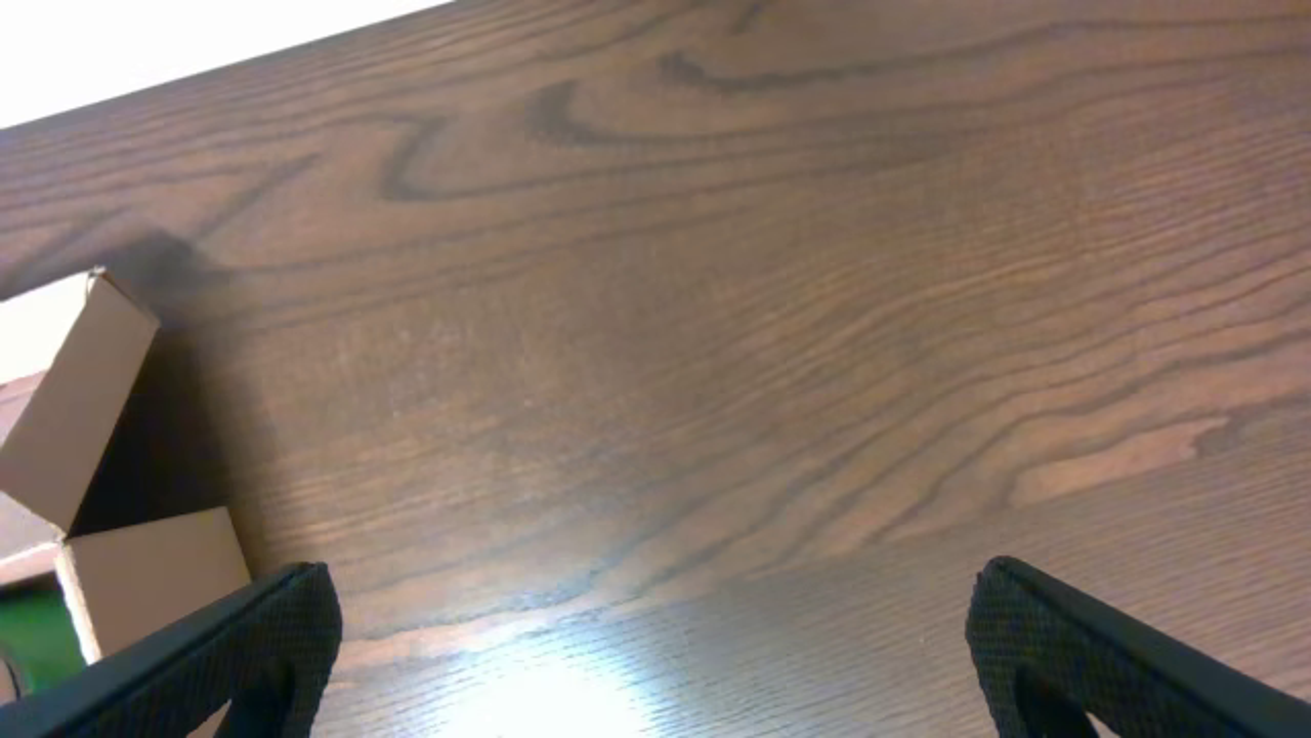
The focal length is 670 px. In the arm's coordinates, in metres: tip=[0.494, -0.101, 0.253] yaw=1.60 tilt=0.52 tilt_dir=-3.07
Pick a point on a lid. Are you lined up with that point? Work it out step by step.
Lid: at (74, 329)
Going straight down, the gripper lands at: (663, 478)
Error right in the picture ≈ -0.273 m
Error up in the picture ≈ 0.071 m
Picture right, in the arm's axes = (cos(yaw), sin(yaw)) = (cos(1.60), sin(1.60)) = (-0.029, 1.000)
Picture up, in the arm's axes = (-sin(yaw), cos(yaw)) = (-1.000, -0.029)
Move = error right × picture right + error up × picture up = -0.273 × (-0.029, 1.000) + 0.071 × (-1.000, -0.029) = (-0.063, -0.275) m
Goal = tip + move = (0.494, -0.101) + (-0.063, -0.275) = (0.431, -0.376) m
Length of the move = √((-0.063)² + (-0.275)²) = 0.282 m
Lined up (within 0.02 m)? 0.282 ≥ 0.02, so no
